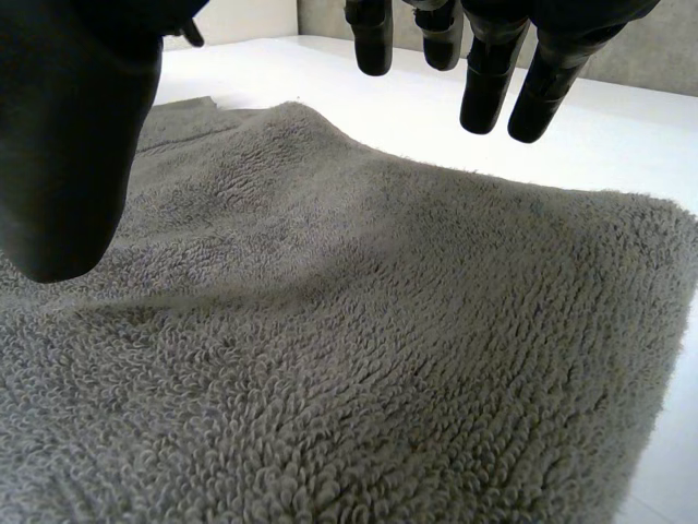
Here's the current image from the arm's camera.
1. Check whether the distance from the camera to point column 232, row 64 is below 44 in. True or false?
true
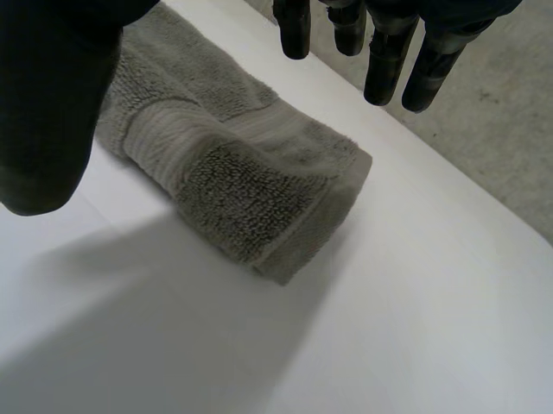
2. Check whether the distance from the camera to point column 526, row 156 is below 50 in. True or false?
true
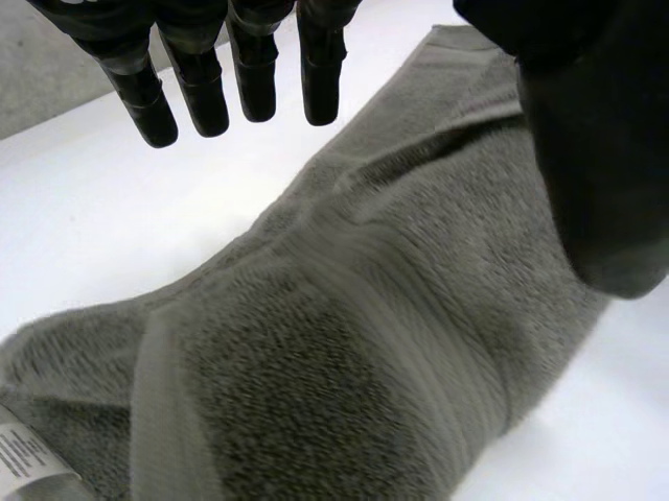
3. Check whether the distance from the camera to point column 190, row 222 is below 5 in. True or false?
false
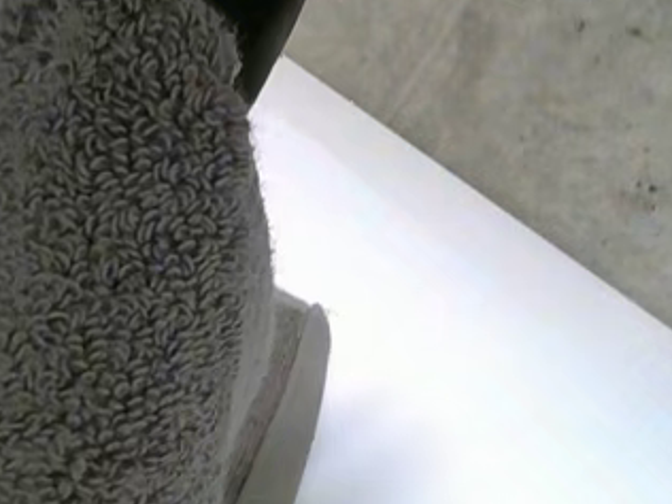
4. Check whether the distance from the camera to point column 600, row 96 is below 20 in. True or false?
false
